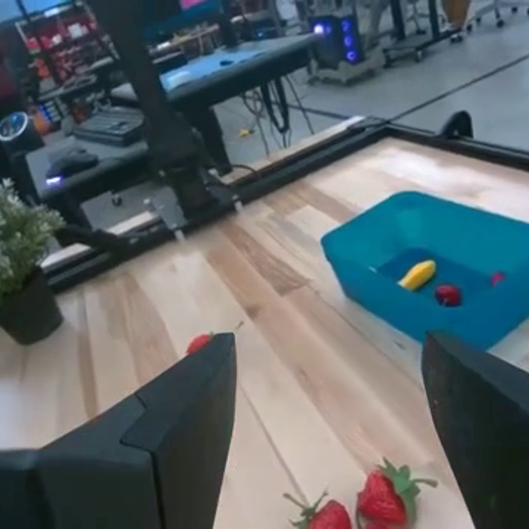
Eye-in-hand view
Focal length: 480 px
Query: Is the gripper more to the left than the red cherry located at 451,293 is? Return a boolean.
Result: true
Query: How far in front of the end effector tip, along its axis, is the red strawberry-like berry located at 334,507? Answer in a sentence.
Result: The red strawberry-like berry located at 334,507 is 12.3 cm ahead.
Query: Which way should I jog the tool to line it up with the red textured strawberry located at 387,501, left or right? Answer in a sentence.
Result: It's right for the red textured strawberry located at 387,501.
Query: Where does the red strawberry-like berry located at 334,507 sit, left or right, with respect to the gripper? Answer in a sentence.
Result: I'm going with right.
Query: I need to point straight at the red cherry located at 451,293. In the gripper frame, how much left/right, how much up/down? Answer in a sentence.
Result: The in-plane displacement from the gripper axis to the red cherry located at 451,293 amounts to 14.4 cm to the right and 12.2 cm down.
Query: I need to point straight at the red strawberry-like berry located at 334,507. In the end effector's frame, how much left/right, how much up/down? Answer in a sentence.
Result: To line the gripper up with the red strawberry-like berry located at 334,507 in its own frame, it should move 1.9 cm to the right and 18.3 cm down.
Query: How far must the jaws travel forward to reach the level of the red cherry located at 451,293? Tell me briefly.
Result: 31.1 cm from the fingertips.
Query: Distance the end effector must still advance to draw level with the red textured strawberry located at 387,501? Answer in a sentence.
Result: It's 12.3 cm.
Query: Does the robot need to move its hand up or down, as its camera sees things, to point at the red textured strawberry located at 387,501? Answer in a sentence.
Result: The gripper should go down.
